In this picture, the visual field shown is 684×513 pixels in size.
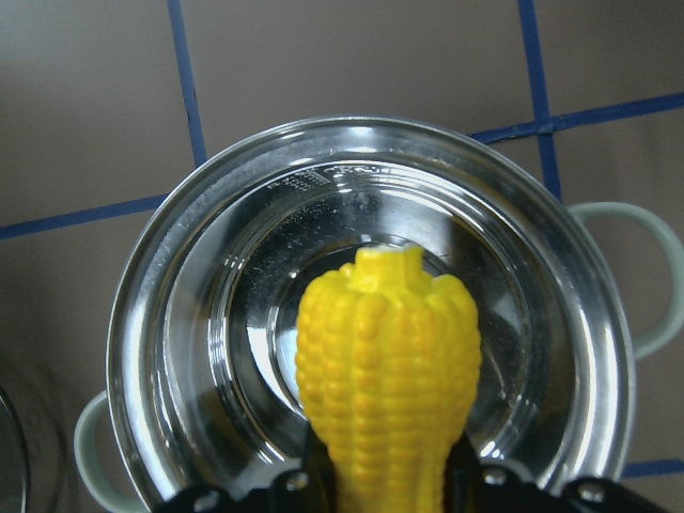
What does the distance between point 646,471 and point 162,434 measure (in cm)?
31.3

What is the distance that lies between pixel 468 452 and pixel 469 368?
27 mm

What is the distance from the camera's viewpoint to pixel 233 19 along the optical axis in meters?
0.363

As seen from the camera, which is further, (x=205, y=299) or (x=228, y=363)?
(x=228, y=363)

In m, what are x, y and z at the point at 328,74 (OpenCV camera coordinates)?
(-0.011, -0.132, 0.355)

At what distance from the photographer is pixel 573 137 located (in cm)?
33.3

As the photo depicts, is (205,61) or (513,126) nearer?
(513,126)

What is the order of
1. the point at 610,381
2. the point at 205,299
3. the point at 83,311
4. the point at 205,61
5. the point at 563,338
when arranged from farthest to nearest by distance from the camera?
the point at 83,311
the point at 205,61
the point at 205,299
the point at 563,338
the point at 610,381

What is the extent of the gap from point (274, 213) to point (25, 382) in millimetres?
281

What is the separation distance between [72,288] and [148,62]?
0.609 feet

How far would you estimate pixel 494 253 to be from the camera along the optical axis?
0.260m

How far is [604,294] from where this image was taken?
0.684ft

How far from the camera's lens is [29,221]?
15.52 inches

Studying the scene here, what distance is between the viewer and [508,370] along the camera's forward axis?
276 mm

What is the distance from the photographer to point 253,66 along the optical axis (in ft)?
1.190

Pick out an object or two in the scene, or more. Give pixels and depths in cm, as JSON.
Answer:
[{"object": "steel bowl", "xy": [214, 354], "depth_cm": 30.4}, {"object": "corn", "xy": [391, 363], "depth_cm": 11.5}]

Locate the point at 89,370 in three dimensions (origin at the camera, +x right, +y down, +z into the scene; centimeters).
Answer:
(-20.3, 8.9, 39.5)

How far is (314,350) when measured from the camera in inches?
4.92
